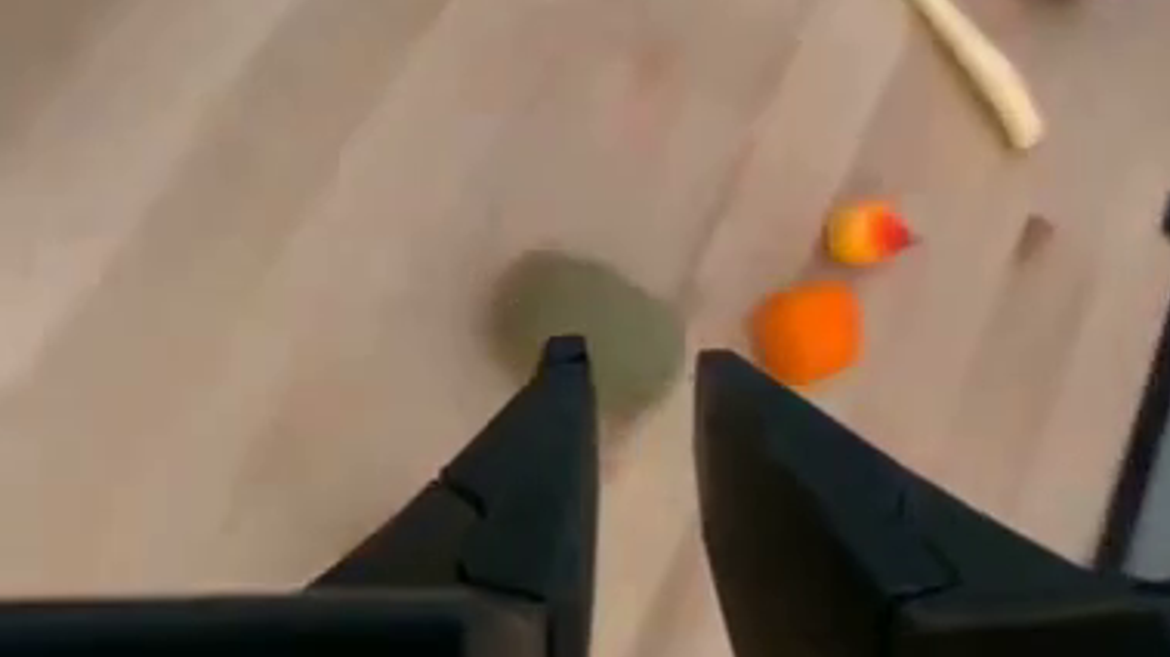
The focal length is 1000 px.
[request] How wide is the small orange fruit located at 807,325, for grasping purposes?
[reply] The small orange fruit located at 807,325 has a width of 4.4 cm.
